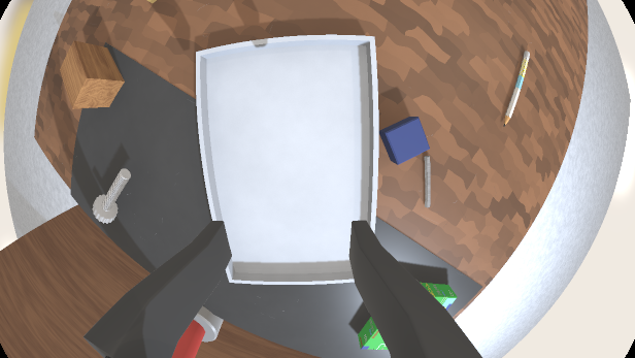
> What's the camera depth reading for point (297, 233) (cm)?
Around 22.4 centimeters.
> How far off is the tray @ (290, 153) from whoever took this picture (cm)?
20.2 centimeters, roughly.
> Checking: how far is the bolt @ (105, 205) from the tray @ (290, 153) (cm)?
Approximately 25.2 centimeters.
> How far from the camera would you say the pencil @ (516, 88) is (cm)?
Roughly 18.1 centimeters from the viewpoint.
> Estimate how far from the lens the block @ (404, 139) is. [cm]
Estimated at 18.2 centimeters.
> Range to point (143, 151) (cm)?
Somewhere near 19.9 centimeters.
> What's the depth of point (497, 127) in this frame (cm)?
Looks like 20.1 centimeters.
